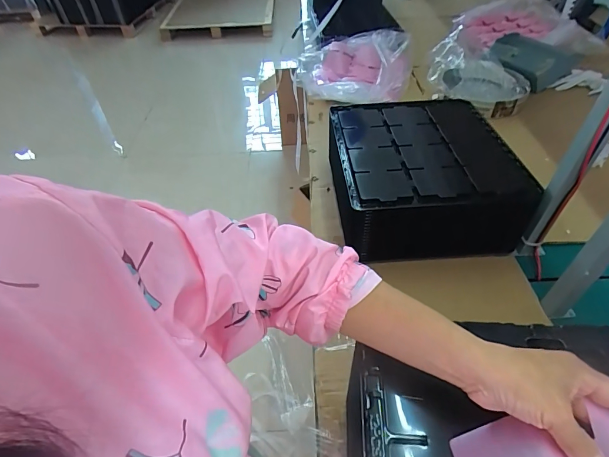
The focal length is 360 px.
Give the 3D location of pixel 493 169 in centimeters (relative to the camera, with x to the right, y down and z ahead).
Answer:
(37.4, -11.5, 71.7)

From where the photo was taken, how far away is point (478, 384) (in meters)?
0.270

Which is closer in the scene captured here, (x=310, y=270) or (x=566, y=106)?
(x=310, y=270)

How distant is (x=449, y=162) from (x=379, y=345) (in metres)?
0.513

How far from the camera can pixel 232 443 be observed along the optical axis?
0.224m

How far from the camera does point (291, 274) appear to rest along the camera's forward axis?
12.24 inches

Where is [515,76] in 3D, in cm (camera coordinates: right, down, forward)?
(71.1, -50.9, 122.3)

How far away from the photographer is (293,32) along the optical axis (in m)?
2.341

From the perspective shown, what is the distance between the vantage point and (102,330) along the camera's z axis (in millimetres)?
183

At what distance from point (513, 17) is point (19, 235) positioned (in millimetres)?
2044

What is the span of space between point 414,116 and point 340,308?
2.188 ft

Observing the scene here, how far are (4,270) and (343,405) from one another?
50.0cm

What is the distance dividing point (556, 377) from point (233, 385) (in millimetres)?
231

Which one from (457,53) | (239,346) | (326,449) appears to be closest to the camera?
(239,346)

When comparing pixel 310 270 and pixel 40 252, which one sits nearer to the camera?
pixel 40 252

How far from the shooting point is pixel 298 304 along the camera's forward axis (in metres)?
0.315

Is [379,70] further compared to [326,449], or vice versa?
[379,70]

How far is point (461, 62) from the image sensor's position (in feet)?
3.338

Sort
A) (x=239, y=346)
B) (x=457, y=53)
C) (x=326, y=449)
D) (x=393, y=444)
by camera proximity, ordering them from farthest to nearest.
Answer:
(x=457, y=53) > (x=326, y=449) > (x=239, y=346) > (x=393, y=444)

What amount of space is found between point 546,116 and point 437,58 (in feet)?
1.390

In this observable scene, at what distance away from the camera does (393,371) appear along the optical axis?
0.350 m

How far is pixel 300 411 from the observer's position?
0.652 metres

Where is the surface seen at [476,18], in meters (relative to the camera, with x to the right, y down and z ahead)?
(0.743, -0.906, 1.571)
